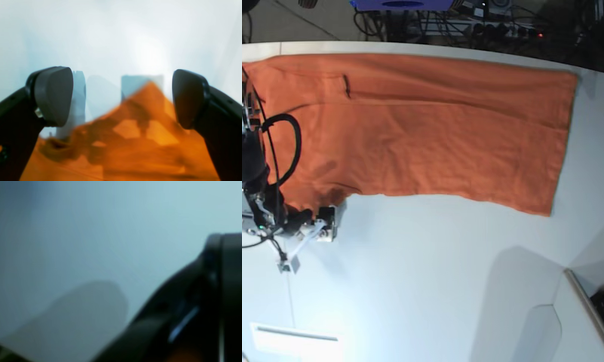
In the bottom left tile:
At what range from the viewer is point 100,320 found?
0.212 meters

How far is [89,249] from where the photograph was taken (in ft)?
0.717

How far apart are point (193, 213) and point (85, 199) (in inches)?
2.63

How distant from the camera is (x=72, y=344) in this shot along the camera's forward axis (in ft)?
0.698

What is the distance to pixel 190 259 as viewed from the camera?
0.681 ft

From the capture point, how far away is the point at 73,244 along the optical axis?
22.1 cm

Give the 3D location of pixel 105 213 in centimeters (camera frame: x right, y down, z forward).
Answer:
(-0.8, -3.6, 21.9)

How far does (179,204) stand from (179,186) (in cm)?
1.2

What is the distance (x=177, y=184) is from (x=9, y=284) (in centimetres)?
11.7

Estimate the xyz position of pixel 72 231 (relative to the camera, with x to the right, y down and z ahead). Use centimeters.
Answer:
(-2.7, -2.5, 22.2)

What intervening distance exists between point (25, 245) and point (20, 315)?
0.042 metres

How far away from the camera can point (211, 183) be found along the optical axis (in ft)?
0.693

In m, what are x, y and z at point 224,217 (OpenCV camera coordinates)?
(0.066, -0.035, 0.207)

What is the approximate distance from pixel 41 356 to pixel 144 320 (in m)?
0.144

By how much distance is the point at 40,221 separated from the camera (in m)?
0.226

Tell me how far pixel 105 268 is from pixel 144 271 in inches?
0.93

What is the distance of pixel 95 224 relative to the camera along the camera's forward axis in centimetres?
22.0

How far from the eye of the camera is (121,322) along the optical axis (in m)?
0.210
